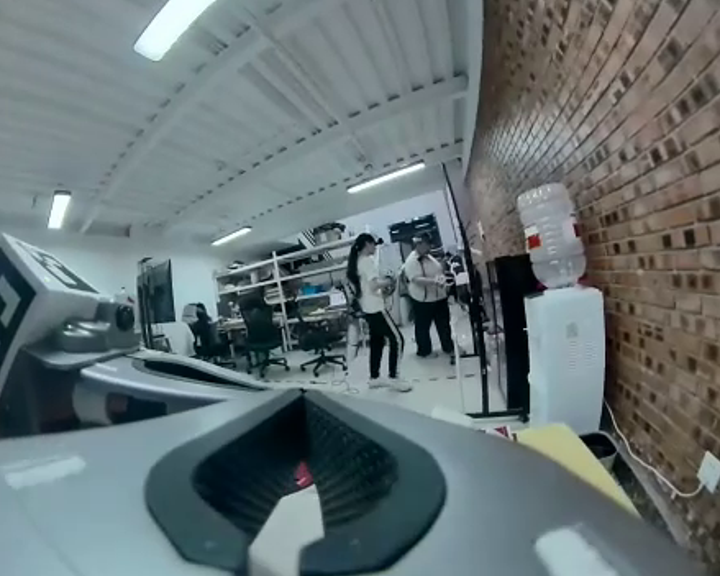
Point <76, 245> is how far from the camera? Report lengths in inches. 91.9
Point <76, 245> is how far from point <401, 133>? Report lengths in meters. 5.397
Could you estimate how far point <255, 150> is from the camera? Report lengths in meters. 2.577
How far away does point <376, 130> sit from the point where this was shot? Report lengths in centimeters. 282.0
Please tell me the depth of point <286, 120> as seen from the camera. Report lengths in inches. 87.5
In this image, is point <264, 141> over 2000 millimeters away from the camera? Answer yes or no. Yes.
